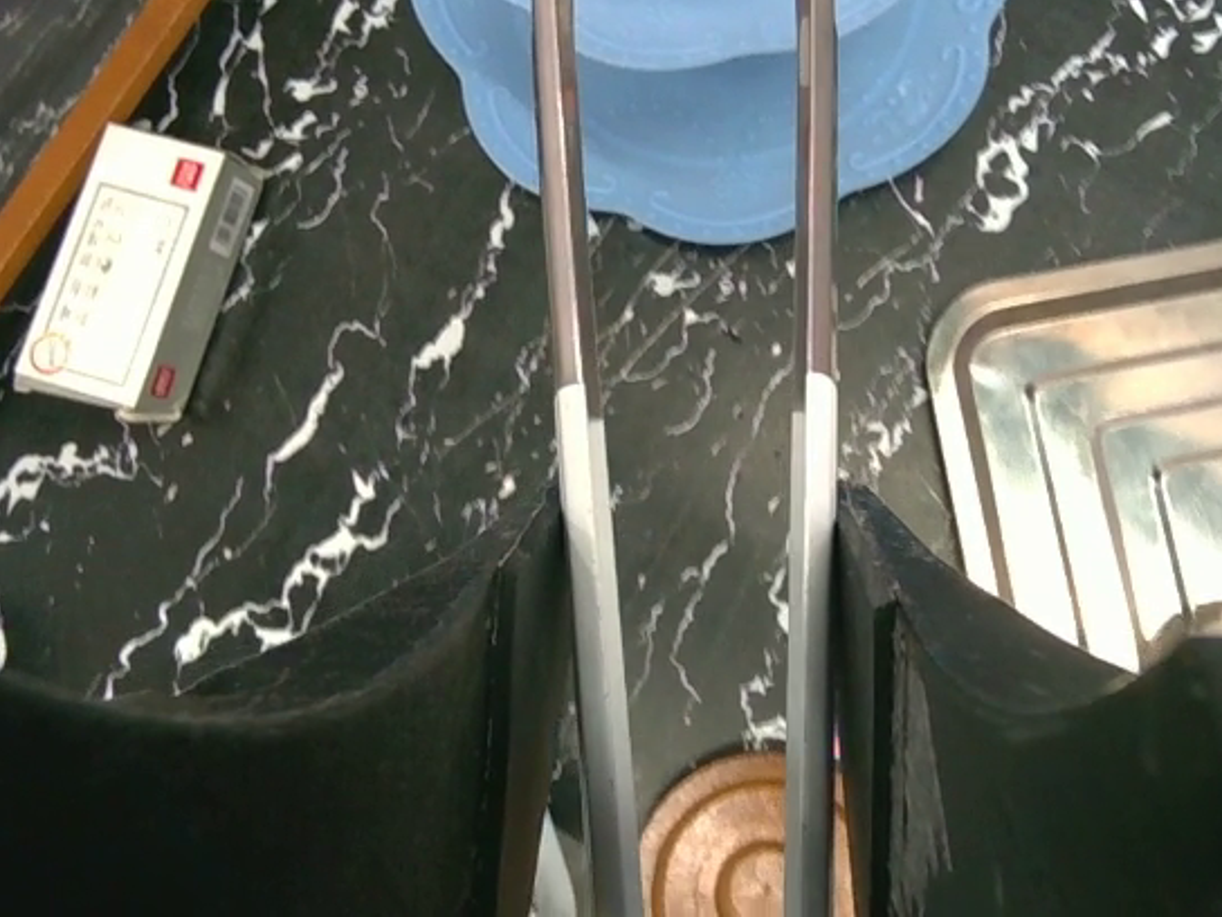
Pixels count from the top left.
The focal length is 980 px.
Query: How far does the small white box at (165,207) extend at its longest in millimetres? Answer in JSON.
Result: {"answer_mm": 111}
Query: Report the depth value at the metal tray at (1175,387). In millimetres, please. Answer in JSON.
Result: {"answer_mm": 408}
